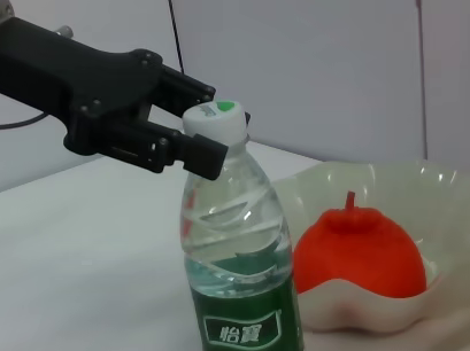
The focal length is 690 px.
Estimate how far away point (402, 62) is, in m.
0.64
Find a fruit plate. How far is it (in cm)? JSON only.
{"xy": [441, 204], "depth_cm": 54.3}
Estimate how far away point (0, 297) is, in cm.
62.3
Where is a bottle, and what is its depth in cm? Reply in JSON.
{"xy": [235, 232], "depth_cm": 36.7}
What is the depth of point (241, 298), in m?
0.37
